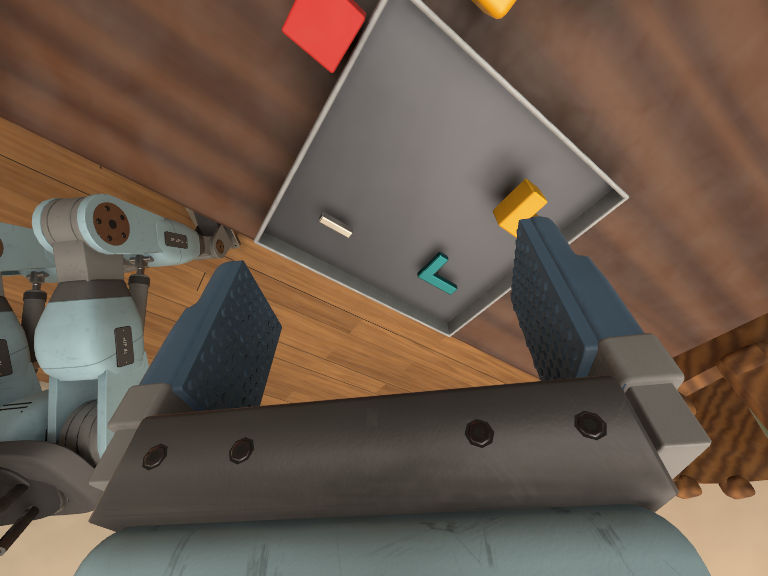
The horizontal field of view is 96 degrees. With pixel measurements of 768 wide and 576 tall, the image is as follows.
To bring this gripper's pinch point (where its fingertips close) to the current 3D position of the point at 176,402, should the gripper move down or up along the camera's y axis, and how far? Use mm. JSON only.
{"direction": "down", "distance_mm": 32}

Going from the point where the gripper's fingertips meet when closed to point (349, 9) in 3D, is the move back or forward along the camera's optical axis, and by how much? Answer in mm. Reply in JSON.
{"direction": "forward", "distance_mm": 86}

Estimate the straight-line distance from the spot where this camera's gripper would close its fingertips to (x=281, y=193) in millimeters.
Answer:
214

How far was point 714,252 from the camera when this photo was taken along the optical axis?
39.4 cm

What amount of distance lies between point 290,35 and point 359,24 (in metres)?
0.046

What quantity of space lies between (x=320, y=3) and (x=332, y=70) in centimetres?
3.6

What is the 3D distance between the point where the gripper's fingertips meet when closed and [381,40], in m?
0.210

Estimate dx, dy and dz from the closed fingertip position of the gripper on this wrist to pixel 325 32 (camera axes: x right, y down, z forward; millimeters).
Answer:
(-38, -163, 94)

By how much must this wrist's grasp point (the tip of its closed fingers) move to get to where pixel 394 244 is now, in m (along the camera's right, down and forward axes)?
(0.011, -0.043, 0.238)

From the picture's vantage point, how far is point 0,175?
1.155m

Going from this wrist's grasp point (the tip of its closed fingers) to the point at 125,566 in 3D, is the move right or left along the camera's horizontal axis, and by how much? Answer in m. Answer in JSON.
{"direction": "left", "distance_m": 0.040}

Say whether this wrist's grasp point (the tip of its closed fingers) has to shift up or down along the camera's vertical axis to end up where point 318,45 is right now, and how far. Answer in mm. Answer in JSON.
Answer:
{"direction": "up", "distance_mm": 158}

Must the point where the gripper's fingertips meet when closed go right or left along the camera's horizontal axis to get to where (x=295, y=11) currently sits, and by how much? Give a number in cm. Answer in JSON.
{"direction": "left", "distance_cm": 5.6}

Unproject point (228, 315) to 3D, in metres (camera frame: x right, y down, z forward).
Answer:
(-0.050, 0.009, 0.111)

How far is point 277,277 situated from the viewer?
1.458m

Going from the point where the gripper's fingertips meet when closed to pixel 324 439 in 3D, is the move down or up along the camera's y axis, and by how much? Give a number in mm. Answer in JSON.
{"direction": "down", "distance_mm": 30}

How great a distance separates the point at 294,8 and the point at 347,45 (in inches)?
1.46

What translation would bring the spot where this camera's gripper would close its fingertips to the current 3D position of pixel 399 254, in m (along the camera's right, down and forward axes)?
(0.017, -0.034, 0.247)

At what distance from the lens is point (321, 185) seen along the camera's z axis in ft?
1.063

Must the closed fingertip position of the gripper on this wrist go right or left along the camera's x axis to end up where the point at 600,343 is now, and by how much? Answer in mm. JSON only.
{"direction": "right", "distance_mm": 46}
